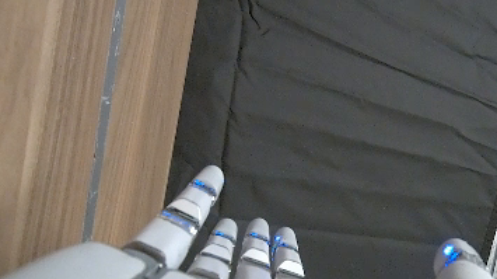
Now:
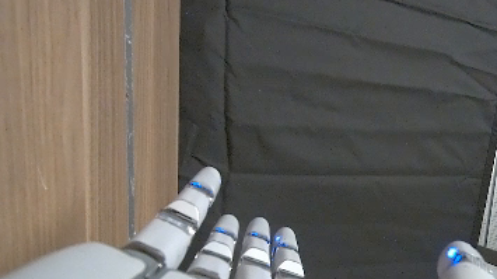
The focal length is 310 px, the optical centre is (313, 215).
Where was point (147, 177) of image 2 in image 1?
[114, 230]
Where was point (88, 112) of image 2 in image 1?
[29, 185]
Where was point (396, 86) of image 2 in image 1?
[400, 151]
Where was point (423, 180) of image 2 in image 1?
[419, 247]
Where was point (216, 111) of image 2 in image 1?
[213, 155]
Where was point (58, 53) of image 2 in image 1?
out of view
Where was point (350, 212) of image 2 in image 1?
[340, 271]
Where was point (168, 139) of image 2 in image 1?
[153, 184]
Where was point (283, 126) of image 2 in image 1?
[280, 177]
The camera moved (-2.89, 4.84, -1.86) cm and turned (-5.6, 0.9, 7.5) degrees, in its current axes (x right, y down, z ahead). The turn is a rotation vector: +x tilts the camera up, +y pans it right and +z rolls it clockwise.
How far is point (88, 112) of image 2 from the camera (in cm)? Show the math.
Same point in image 1: (29, 185)
Lens distortion: small, but non-square pixels can throw off triangulation
Depth ≈ 19.7 cm
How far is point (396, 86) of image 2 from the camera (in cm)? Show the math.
Same point in image 1: (400, 151)
Lens distortion: small, but non-square pixels can throw off triangulation
Depth ≈ 74.4 cm
